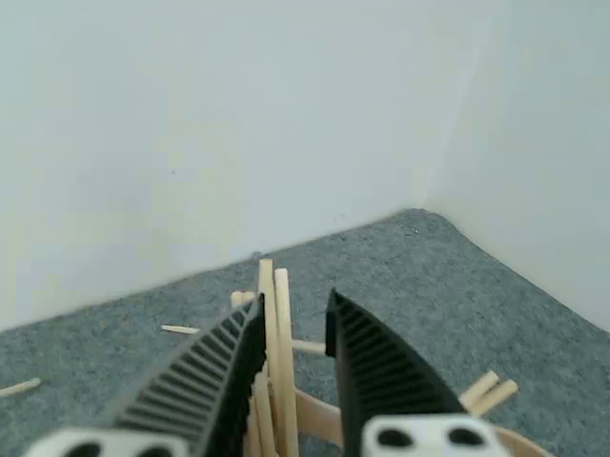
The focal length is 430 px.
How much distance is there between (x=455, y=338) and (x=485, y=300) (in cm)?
9.4

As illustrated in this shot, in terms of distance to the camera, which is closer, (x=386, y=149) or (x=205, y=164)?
(x=205, y=164)

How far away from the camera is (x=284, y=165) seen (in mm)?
476

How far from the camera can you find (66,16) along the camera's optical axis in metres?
0.284

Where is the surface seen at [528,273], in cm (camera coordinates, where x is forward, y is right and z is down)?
(59.5, 31.0, 6.3)

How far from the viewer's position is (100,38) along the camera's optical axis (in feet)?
0.995

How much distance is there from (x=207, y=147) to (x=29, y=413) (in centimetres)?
25.9

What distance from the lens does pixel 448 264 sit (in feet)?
1.917

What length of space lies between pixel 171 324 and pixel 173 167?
15.1cm

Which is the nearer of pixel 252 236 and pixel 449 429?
pixel 449 429

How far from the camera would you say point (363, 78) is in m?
0.478

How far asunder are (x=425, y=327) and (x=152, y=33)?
1.270ft

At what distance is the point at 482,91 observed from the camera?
592 millimetres

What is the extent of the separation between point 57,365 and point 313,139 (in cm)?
32.8

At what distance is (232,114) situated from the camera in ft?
1.318

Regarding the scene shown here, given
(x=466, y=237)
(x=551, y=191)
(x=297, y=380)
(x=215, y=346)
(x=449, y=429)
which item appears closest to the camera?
(x=449, y=429)

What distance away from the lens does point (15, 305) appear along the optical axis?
37.3 cm

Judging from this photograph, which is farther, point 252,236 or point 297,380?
point 252,236

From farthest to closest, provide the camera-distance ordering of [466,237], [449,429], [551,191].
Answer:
1. [466,237]
2. [551,191]
3. [449,429]

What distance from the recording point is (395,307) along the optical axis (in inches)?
19.41

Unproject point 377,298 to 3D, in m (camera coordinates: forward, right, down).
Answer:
(0.501, 0.087, 0.082)

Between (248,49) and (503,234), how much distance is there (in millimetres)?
441

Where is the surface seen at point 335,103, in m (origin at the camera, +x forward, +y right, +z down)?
(0.472, 0.035, -0.137)
